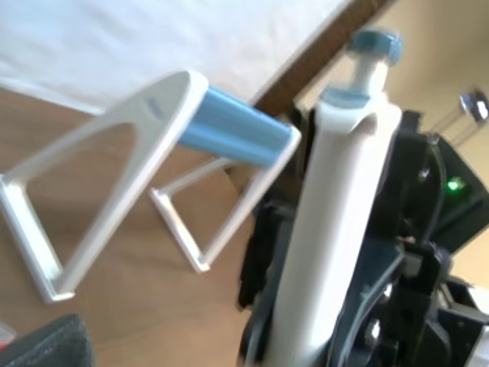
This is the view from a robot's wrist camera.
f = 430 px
| gripper lateral delta to the pipette near [325, 233] | right 1.0 cm |
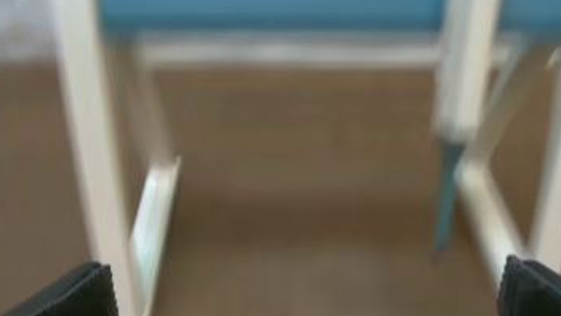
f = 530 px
| gripper lateral delta to the slim white pipette near [472, 40] | right 7.8 cm |
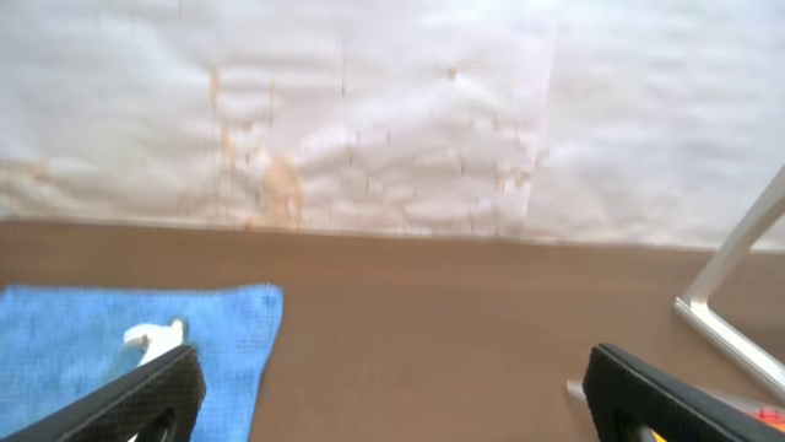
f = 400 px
| gripper lateral delta to the cloth near [86, 338] | left 29.4 cm |
